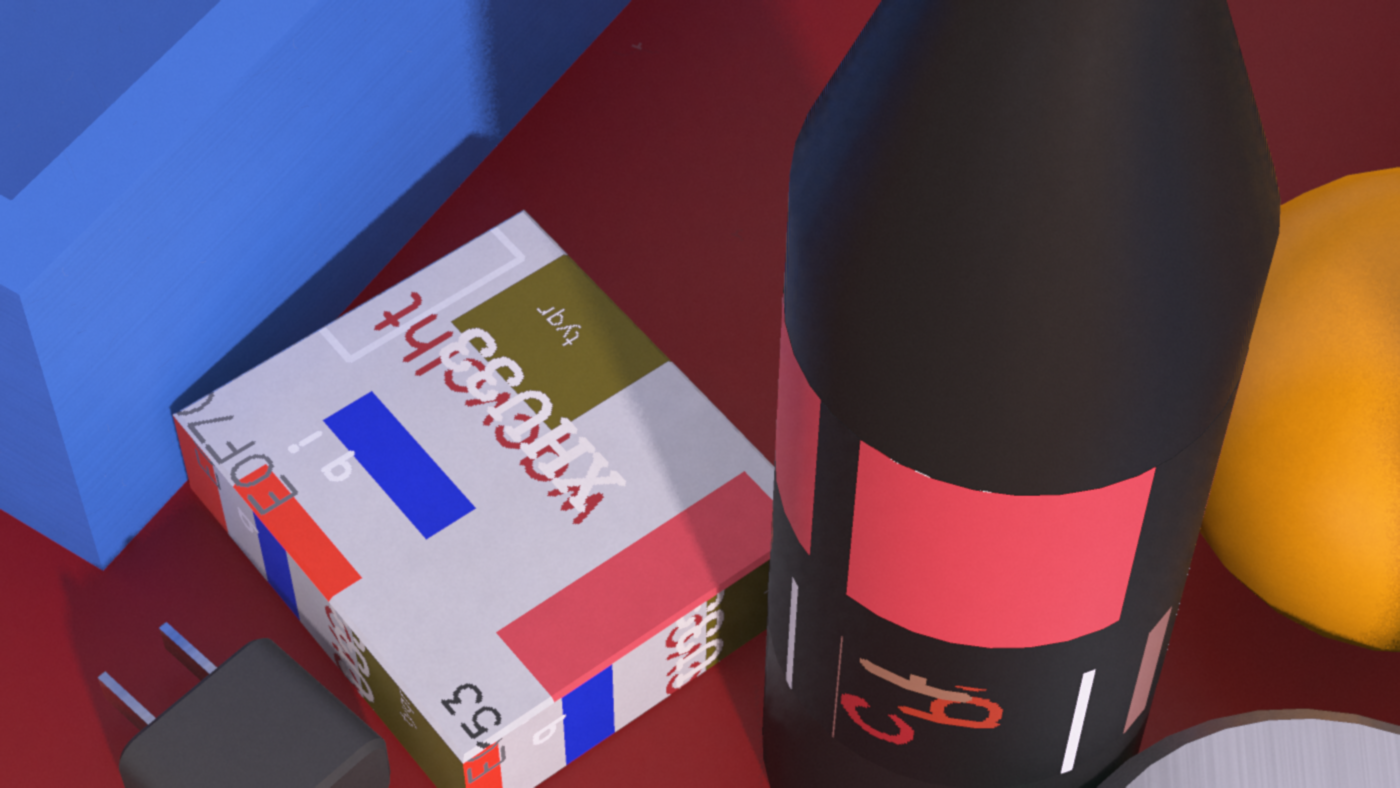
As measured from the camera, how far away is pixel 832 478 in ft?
1.188

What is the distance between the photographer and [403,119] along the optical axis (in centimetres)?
49.3

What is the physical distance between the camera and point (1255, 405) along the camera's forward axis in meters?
0.426

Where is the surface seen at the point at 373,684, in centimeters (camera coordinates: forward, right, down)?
(44.8, -5.2, 4.6)

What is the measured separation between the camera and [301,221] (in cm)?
47.8

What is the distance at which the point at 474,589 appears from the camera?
44.5 cm

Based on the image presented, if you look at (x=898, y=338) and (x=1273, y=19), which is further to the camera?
(x=1273, y=19)

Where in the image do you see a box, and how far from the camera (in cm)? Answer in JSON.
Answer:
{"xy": [493, 508], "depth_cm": 45.4}

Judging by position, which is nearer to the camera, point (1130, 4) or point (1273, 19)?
point (1130, 4)

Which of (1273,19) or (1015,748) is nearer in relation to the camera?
(1015,748)

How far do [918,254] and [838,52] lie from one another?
228 millimetres

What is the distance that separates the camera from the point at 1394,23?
0.551 metres

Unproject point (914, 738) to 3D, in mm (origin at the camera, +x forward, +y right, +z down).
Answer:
(397, 30, 49)

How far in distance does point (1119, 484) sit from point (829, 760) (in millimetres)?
88

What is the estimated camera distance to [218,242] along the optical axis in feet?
1.498

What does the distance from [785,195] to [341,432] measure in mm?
106

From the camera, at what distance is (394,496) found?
45.5 cm

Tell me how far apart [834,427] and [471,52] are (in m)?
0.174
